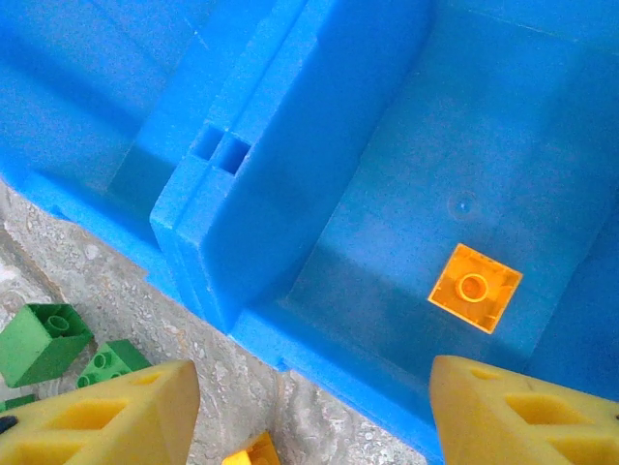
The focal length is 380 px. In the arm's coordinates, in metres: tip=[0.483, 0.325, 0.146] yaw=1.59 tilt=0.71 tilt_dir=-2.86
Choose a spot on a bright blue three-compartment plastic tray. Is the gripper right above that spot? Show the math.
Bright blue three-compartment plastic tray: pixel (242, 223)
Going straight down, the gripper lands at: (353, 353)
Error right in the picture ~ -0.031 m
Error up in the picture ~ 0.048 m
Picture right, in the arm's axes = (cos(yaw), sin(yaw)) = (cos(1.59), sin(1.59)) = (-0.019, 1.000)
Picture up, in the arm's axes = (-sin(yaw), cos(yaw)) = (-1.000, -0.019)
Move = error right * picture right + error up * picture up = -0.031 * (-0.019, 1.000) + 0.048 * (-1.000, -0.019) = (-0.047, -0.032) m
Target = tip + move = (0.483, 0.325) + (-0.047, -0.032) = (0.436, 0.293) m
Length of the move = sqrt((-0.047)**2 + (-0.032)**2) = 0.057 m
Lined up (within 0.02 m)? 0.057 >= 0.02, so no
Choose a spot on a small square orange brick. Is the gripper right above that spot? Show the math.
Small square orange brick: pixel (474, 288)
Going straight down, the gripper lands at: (353, 353)
Error right in the picture ~ 0.057 m
Error up in the picture ~ 0.028 m
Picture right, in the arm's axes = (cos(yaw), sin(yaw)) = (cos(1.59), sin(1.59)) = (-0.019, 1.000)
Picture up, in the arm's axes = (-sin(yaw), cos(yaw)) = (-1.000, -0.019)
Move = error right * picture right + error up * picture up = 0.057 * (-0.019, 1.000) + 0.028 * (-1.000, -0.019) = (-0.029, 0.056) m
Target = tip + move = (0.483, 0.325) + (-0.029, 0.056) = (0.454, 0.381) m
Length of the move = sqrt((-0.029)**2 + 0.056**2) = 0.063 m
Lined up (within 0.02 m)? 0.063 >= 0.02, so no
